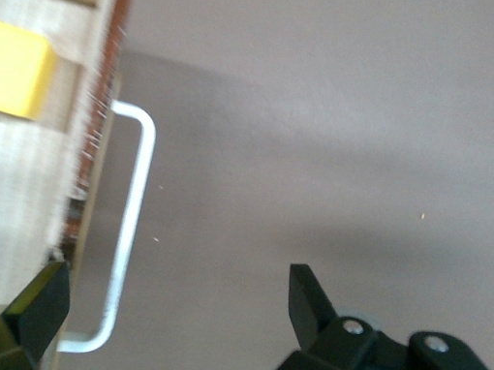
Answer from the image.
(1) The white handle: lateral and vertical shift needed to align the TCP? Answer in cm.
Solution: left: 7.4 cm / down: 7.6 cm
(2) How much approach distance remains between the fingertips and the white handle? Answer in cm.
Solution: 7.4 cm
